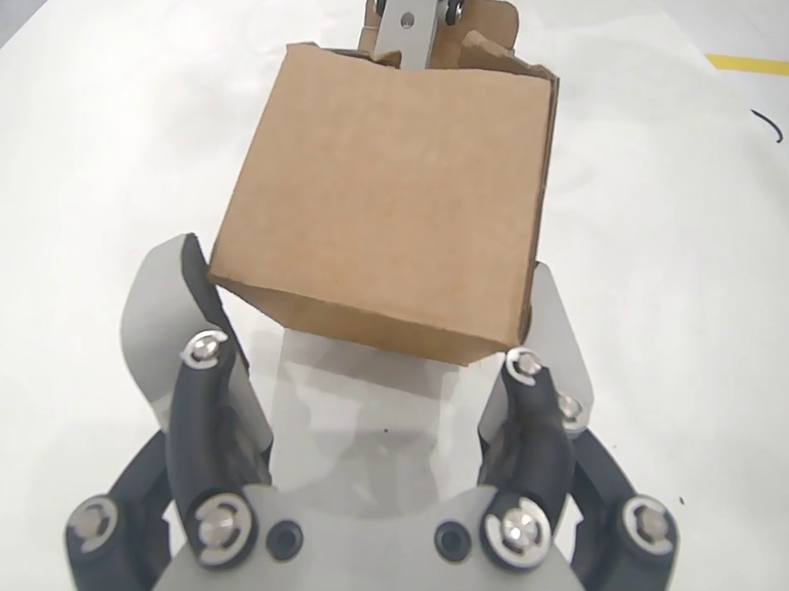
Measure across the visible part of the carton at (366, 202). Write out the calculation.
Actual span ≈ 8.3 cm
Endpoints: (236, 184), (539, 226)
Span in the image = √((539 - 236)² + (226 - 184)²) = 306 px
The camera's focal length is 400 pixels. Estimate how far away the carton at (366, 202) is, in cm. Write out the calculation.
Distance = focal length × actual span / span in the image = 400 × 8.3 / 306 = 10.8 cm
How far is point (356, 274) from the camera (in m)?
0.095
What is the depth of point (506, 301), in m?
0.092
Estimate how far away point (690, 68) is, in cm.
31.2
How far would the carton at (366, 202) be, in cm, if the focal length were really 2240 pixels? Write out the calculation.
Distance = focal length × actual span / span in the image = 2240 × 8.3 / 306 = 60.8 cm
